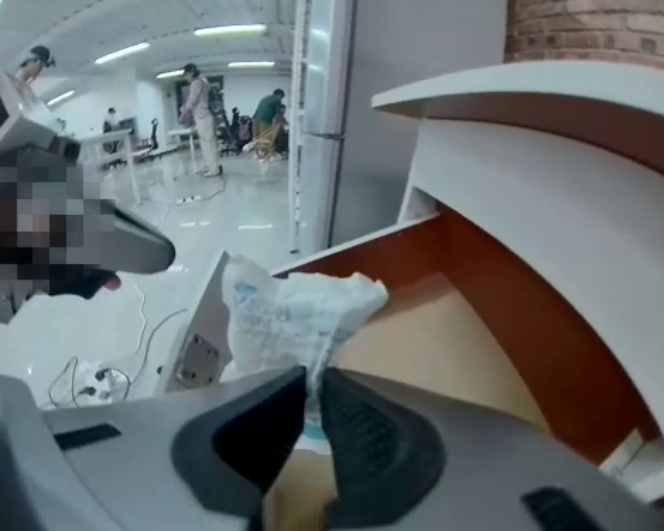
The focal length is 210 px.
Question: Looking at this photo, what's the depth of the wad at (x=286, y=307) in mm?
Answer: I'd estimate 113 mm.

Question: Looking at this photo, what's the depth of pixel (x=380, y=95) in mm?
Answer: About 184 mm.

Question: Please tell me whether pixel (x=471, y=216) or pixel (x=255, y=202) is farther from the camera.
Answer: Pixel (x=255, y=202) is further.

